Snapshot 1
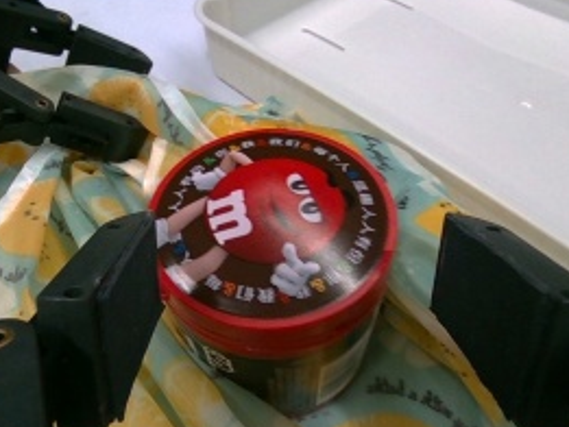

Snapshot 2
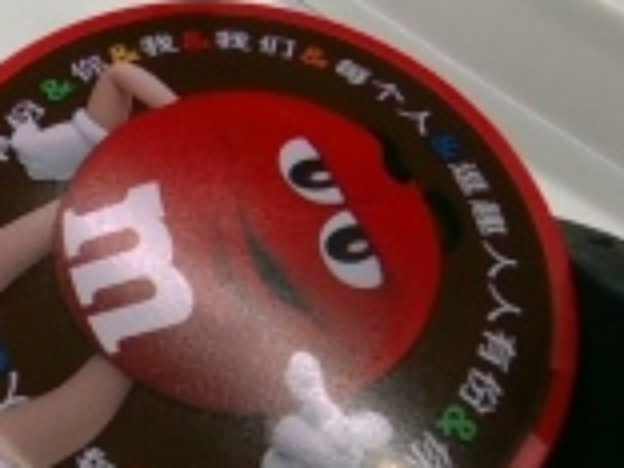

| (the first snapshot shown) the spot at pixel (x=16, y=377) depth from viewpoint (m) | 0.057 |
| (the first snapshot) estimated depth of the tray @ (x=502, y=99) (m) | 0.254 |
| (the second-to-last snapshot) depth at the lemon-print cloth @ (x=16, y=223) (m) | 0.153 |
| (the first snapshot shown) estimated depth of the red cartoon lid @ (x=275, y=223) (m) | 0.116 |
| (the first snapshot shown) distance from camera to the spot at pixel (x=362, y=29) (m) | 0.297 |
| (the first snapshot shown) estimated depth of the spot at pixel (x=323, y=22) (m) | 0.303 |
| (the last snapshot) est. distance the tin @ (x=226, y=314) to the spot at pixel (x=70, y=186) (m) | 0.021 |
